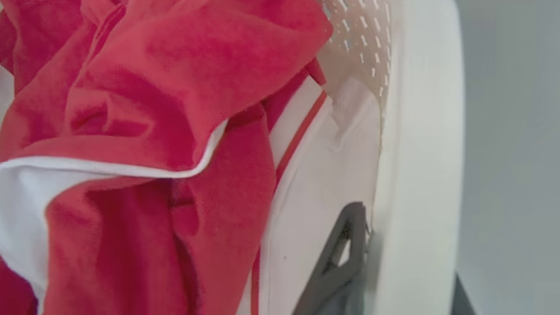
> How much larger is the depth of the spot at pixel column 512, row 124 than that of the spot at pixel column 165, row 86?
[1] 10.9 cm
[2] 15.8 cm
[1]
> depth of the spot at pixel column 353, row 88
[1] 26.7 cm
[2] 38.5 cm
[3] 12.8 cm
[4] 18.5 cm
[4]
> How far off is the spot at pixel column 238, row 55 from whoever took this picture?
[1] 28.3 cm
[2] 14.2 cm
[2]
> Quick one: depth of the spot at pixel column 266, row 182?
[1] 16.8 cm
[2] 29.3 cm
[1]
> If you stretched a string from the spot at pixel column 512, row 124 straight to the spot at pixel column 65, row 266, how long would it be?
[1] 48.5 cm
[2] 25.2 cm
[2]
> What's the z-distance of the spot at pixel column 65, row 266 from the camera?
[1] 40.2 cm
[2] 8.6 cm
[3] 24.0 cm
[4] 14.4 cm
[4]
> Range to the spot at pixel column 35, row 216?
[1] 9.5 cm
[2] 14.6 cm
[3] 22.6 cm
[2]
